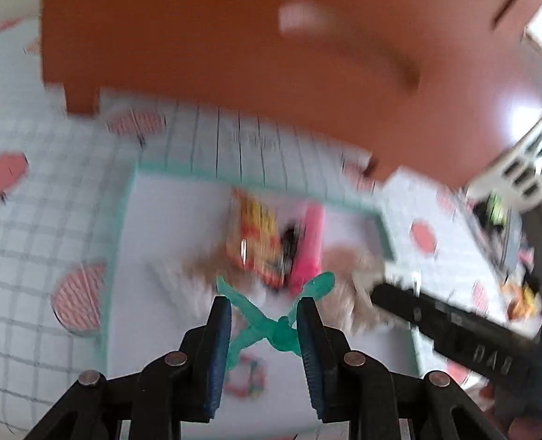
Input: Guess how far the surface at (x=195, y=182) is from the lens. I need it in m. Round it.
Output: 0.29m
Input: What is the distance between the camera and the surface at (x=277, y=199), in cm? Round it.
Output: 32cm
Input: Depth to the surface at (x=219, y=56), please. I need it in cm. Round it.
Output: 16cm
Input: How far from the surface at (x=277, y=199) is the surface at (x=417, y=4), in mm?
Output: 242mm
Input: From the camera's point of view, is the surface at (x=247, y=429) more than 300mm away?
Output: No
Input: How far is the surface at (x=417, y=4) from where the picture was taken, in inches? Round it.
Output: 5in
